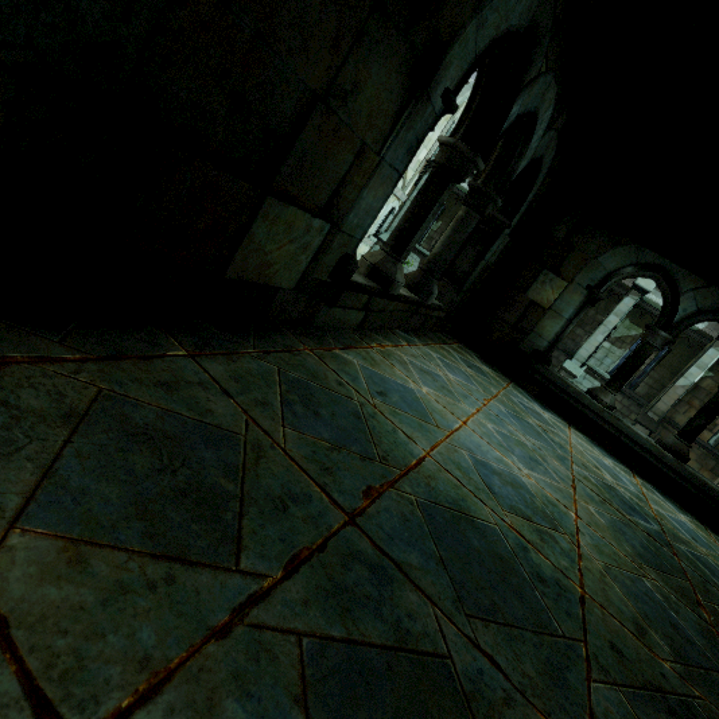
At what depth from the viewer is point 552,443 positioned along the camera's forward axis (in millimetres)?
4026

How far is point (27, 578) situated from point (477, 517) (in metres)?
1.62

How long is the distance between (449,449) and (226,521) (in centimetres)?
155

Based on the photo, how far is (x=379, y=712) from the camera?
922 mm

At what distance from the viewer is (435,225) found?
2220 cm

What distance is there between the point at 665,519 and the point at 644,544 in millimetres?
1440

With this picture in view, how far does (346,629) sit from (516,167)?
3.98 meters

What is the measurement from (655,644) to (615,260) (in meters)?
4.69

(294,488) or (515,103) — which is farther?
(515,103)

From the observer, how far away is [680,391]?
1773 centimetres

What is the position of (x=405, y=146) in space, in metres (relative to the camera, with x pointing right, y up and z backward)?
(0.25, 1.17, -2.31)

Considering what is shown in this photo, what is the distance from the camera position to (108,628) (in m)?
0.77

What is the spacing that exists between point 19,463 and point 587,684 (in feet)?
5.63

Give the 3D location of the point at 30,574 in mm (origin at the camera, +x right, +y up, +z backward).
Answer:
(-575, -373, -767)

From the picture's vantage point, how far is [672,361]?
18.1m

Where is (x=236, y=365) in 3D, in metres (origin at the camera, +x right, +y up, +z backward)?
(-0.52, -0.02, -1.81)

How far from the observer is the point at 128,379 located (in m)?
1.35

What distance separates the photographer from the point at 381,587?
1226 mm

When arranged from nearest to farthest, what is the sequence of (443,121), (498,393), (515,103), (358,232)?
(358,232)
(515,103)
(498,393)
(443,121)

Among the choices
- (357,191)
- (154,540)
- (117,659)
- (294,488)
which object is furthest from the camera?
(357,191)

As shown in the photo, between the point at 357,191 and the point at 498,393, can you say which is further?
the point at 498,393

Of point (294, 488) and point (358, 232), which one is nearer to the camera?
point (294, 488)

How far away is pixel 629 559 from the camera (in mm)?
2584
